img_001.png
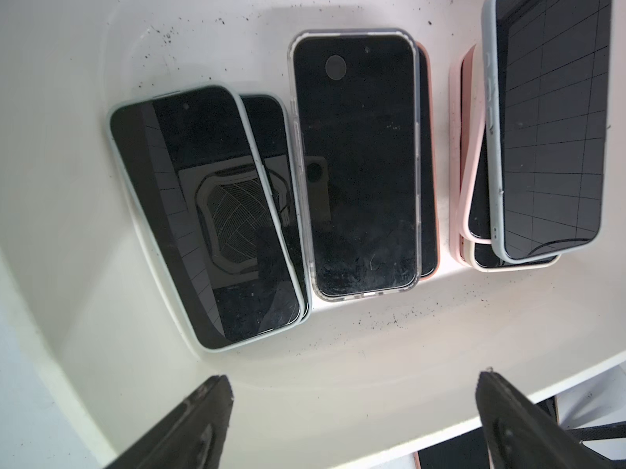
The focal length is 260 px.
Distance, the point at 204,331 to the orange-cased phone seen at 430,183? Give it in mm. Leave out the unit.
176
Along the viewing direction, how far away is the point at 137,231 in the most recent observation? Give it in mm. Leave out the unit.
173
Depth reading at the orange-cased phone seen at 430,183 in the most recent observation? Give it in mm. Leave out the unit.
169
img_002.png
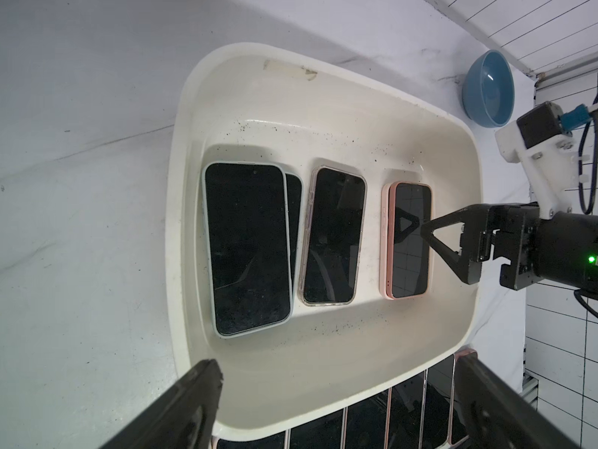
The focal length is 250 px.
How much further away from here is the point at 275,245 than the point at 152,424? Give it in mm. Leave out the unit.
184
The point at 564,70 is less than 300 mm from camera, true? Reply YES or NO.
NO.
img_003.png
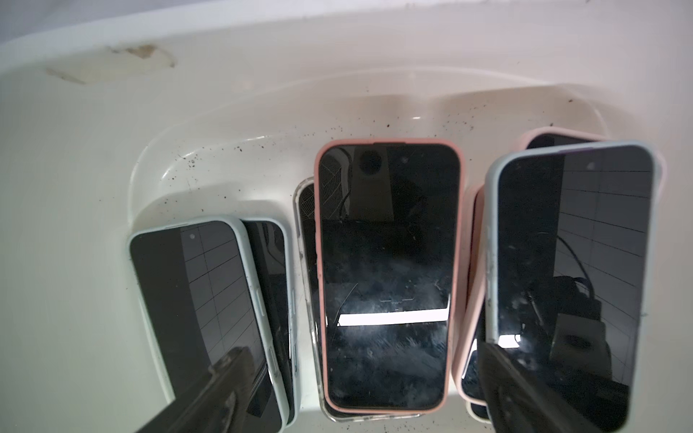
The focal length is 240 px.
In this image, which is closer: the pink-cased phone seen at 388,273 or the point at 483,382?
point at 483,382
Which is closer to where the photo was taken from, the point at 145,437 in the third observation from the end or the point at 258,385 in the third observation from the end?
point at 145,437 in the third observation from the end
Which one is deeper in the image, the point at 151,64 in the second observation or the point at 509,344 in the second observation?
point at 509,344 in the second observation
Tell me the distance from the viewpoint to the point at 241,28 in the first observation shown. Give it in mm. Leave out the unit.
170
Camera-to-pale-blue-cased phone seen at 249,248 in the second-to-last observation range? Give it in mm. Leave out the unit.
243
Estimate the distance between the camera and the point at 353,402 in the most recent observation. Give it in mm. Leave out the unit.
147
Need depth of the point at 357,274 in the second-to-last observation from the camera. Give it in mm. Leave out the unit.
310
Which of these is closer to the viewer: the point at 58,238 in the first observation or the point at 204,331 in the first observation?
point at 58,238 in the first observation
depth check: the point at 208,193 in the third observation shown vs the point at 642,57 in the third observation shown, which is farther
point at 208,193 in the third observation shown
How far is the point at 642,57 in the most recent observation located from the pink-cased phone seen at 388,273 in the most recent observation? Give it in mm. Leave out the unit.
155
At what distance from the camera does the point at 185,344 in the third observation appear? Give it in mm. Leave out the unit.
161
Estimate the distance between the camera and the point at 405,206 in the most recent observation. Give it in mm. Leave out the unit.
125
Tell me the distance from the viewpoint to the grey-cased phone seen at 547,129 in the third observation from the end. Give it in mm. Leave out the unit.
142
